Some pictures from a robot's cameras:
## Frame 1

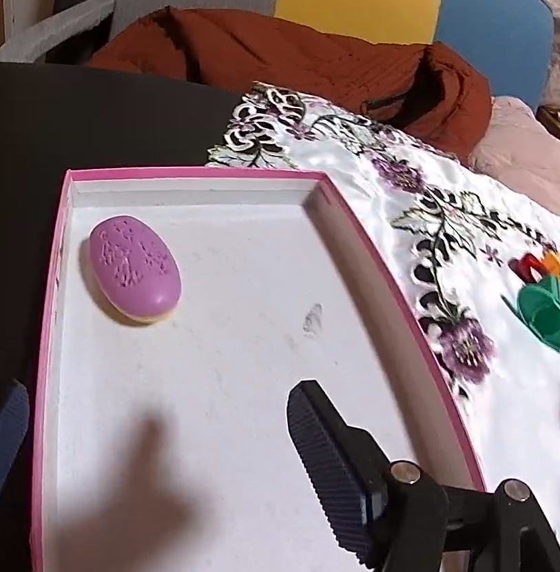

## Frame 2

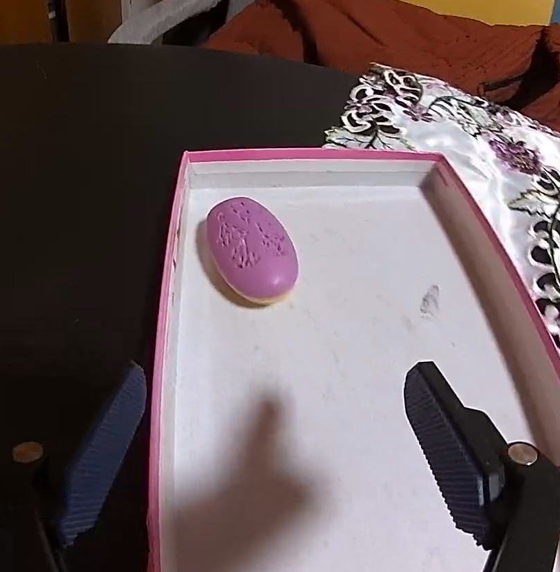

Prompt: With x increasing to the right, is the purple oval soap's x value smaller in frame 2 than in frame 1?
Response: no

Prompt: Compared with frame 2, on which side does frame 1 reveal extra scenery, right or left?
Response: right

